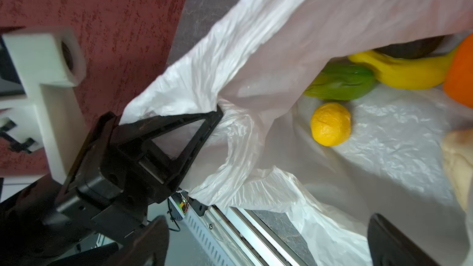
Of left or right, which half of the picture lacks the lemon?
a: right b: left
b
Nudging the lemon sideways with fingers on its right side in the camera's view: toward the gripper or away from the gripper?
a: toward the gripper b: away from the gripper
a
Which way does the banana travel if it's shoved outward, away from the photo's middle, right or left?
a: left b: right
b
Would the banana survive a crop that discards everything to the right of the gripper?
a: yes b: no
b
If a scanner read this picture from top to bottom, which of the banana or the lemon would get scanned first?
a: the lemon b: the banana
b
